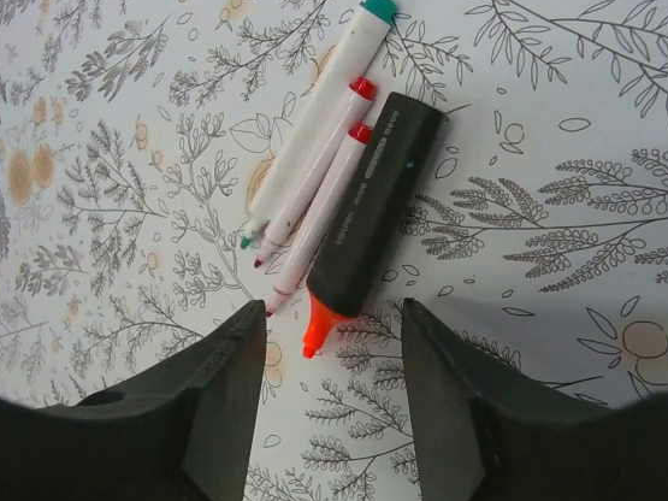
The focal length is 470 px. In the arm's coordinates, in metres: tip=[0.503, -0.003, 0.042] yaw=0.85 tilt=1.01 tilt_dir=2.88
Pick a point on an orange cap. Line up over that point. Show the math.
Orange cap: pixel (323, 318)
Going straight down, the gripper lands at: (360, 306)
Gap right in the image ≈ -0.016 m
Gap up in the image ≈ -0.006 m
Image right, in the arm's axes = (cos(yaw), sin(yaw)) = (cos(0.85), sin(0.85)) = (0.660, 0.751)
Image up, in the arm's axes = (-sin(yaw), cos(yaw)) = (-0.751, 0.660)
Move = gap right × image right + gap up × image up = -0.016 × (0.660, 0.751) + (-0.006) × (-0.751, 0.660) = (-0.006, -0.016) m
Goal = tip + move = (0.503, -0.003) + (-0.006, -0.016) = (0.497, -0.019) m
Length of the move = √((-0.006)² + (-0.016)²) = 0.017 m
Lined up already (within 0.02 m)? 0.017 < 0.02, so yes
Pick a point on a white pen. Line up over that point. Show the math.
White pen: pixel (320, 214)
Going straight down, the gripper lands at: (360, 306)
Gap right in the image ≈ -0.023 m
Gap up in the image ≈ 0.032 m
Image right, in the arm's axes = (cos(yaw), sin(yaw)) = (cos(0.85), sin(0.85)) = (0.660, 0.751)
Image up, in the arm's axes = (-sin(yaw), cos(yaw)) = (-0.751, 0.660)
Move = gap right × image right + gap up × image up = -0.023 × (0.660, 0.751) + 0.032 × (-0.751, 0.660) = (-0.039, 0.004) m
Goal = tip + move = (0.503, -0.003) + (-0.039, 0.004) = (0.464, 0.001) m
Length of the move = √((-0.039)² + 0.004²) = 0.039 m
Lined up already (within 0.02 m)? 0.039 ≥ 0.02, so no
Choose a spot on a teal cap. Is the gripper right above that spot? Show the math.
Teal cap: pixel (377, 4)
Going straight down, the gripper lands at: (360, 306)
Gap right in the image ≈ 0.005 m
Gap up in the image ≈ 0.102 m
Image right, in the arm's axes = (cos(yaw), sin(yaw)) = (cos(0.85), sin(0.85)) = (0.660, 0.751)
Image up, in the arm's axes = (-sin(yaw), cos(yaw)) = (-0.751, 0.660)
Move = gap right × image right + gap up × image up = 0.005 × (0.660, 0.751) + 0.102 × (-0.751, 0.660) = (-0.073, 0.071) m
Goal = tip + move = (0.503, -0.003) + (-0.073, 0.071) = (0.430, 0.068) m
Length of the move = √((-0.073)² + 0.071²) = 0.102 m
Lined up (within 0.02 m)? 0.102 ≥ 0.02, so no
